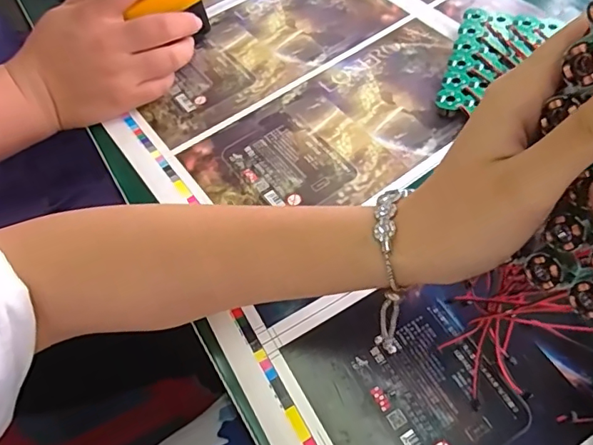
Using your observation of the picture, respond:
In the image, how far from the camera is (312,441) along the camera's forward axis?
250mm

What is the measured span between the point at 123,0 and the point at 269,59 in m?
0.12

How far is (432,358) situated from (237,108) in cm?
23.6

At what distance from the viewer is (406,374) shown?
10.26 inches

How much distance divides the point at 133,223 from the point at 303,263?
102 mm

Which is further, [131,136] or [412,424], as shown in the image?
[131,136]

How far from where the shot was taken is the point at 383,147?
13.72 inches

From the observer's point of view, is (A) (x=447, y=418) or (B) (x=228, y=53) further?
(B) (x=228, y=53)

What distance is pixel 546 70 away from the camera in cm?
17.9

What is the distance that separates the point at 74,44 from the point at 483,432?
364 mm

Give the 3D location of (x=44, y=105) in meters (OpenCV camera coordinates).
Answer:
(-0.180, -0.084, 0.373)

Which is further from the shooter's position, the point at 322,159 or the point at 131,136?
the point at 131,136

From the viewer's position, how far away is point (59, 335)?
29.9 centimetres

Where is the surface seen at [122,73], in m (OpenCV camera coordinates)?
(-0.127, -0.109, 0.375)

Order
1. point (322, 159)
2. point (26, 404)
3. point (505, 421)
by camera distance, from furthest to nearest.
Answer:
point (26, 404) > point (322, 159) > point (505, 421)

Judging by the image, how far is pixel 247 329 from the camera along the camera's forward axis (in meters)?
0.29

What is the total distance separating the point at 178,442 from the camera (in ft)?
1.51

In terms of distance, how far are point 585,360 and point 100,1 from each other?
1.284 feet

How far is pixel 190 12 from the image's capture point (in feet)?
1.35

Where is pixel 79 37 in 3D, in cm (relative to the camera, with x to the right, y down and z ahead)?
(-15.4, -13.2, 36.9)

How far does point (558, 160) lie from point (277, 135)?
0.23m

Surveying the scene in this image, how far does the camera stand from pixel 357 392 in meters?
0.26

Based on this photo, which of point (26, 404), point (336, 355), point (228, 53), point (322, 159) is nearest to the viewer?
point (336, 355)
